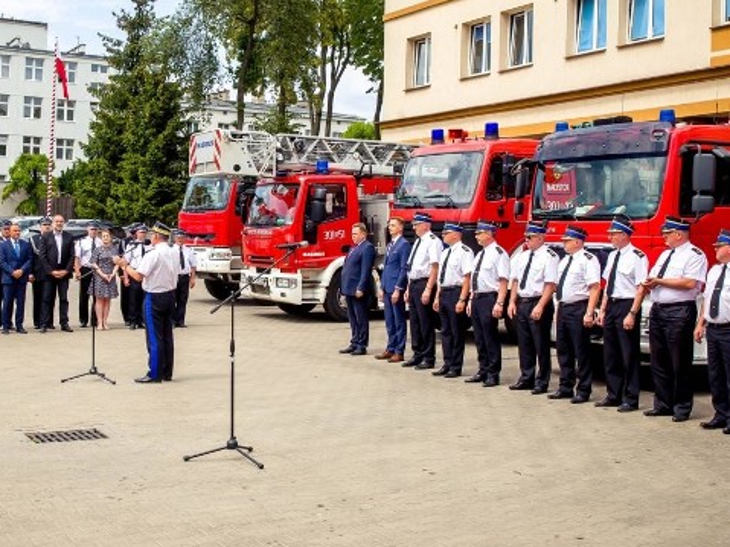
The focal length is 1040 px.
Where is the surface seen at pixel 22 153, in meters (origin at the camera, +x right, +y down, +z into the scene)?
(-25.41, -8.92, 75.20)

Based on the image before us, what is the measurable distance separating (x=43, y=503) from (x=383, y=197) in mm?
14015

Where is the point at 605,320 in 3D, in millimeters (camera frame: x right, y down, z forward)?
(2499, 488, 11294)

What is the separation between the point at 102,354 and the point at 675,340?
796 centimetres

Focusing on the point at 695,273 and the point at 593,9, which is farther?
the point at 593,9

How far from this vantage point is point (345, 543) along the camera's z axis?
20.4ft

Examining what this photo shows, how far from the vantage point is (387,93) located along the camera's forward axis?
28124mm

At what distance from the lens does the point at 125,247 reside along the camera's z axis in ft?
62.4

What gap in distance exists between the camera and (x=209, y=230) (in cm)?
2188

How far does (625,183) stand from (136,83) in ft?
99.3

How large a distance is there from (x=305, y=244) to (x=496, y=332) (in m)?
6.87

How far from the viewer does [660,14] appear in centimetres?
2085

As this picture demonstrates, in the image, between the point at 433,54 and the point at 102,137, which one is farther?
the point at 102,137

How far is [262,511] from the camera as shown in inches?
269

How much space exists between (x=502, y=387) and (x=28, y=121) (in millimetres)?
70057

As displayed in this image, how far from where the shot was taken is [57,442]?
868cm

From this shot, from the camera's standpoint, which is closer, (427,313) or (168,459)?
(168,459)

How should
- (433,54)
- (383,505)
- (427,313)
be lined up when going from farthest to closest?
(433,54)
(427,313)
(383,505)

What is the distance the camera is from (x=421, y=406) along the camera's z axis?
11.2 meters

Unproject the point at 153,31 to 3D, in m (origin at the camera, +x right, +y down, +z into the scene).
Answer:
(-8.51, -9.77, 41.20)

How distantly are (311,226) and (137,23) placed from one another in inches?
1009

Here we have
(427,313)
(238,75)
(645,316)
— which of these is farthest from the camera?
(238,75)

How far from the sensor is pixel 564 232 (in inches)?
501
